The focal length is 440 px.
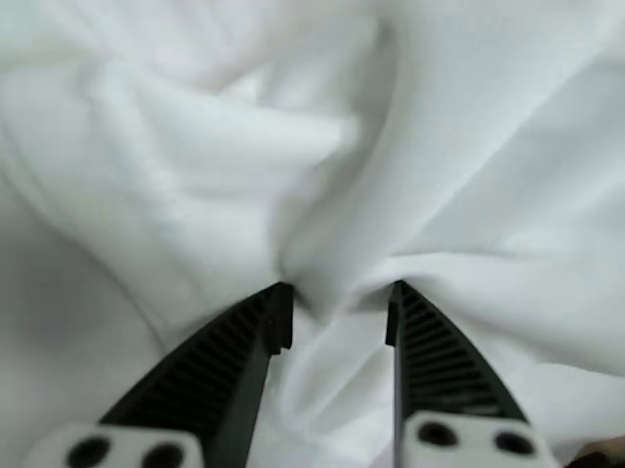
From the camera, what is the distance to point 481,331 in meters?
0.160

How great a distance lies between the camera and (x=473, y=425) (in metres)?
0.075

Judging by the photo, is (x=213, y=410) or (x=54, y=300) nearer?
(x=213, y=410)

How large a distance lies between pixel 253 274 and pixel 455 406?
7.0 cm

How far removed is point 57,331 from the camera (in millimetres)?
127

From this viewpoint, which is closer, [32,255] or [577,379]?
[32,255]

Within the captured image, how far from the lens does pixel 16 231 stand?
11.2 cm

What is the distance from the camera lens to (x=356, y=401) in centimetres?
15.9

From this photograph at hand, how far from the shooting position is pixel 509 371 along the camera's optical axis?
0.559 ft

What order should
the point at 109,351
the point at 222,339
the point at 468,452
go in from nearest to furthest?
the point at 468,452 < the point at 222,339 < the point at 109,351

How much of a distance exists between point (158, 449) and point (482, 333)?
12.5 cm

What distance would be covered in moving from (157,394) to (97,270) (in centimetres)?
5.2

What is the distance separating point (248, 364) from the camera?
3.86 inches

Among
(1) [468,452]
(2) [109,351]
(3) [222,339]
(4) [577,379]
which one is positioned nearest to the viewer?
(1) [468,452]

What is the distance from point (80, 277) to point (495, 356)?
0.144 meters

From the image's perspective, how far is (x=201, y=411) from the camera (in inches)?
3.29

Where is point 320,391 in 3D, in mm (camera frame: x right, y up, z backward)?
(7, -57, -154)

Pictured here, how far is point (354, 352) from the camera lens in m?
0.150

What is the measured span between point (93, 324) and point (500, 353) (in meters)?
0.141

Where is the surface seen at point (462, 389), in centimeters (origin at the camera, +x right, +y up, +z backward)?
(3.1, -3.1, -8.6)

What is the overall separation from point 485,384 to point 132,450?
0.213ft

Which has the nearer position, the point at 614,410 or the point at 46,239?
the point at 46,239

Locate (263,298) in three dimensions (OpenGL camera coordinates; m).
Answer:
(-0.011, -0.019, -0.121)
